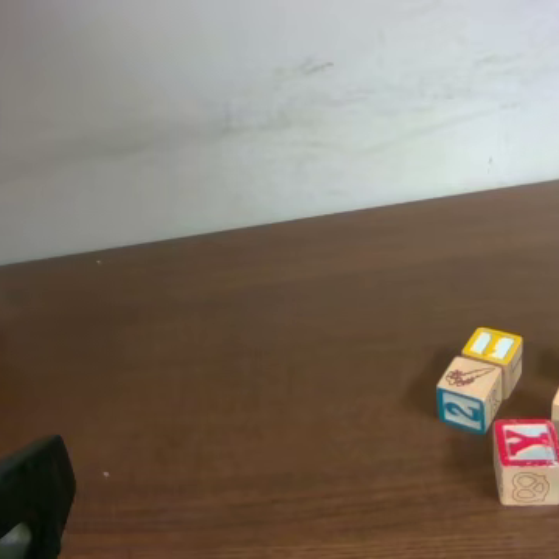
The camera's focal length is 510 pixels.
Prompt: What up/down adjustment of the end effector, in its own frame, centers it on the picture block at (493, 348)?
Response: down: 10.6 centimetres

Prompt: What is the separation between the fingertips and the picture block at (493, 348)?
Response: 24.8 centimetres

